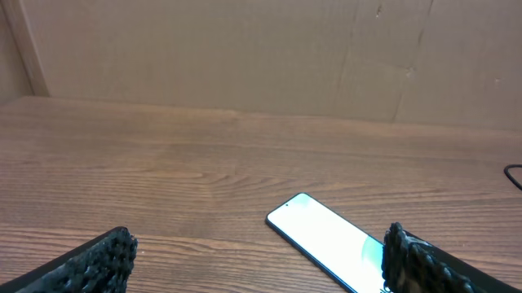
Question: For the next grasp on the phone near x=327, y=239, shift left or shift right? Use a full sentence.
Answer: From the hand's current position, the phone near x=327, y=239 is to the right.

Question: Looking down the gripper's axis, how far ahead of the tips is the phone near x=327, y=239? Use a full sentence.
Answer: The axial distance from the jaws to the phone near x=327, y=239 is 15.2 cm.

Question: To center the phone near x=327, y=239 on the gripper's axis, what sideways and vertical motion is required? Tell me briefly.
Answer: It's 7.5 cm to the right and 15.4 cm down.

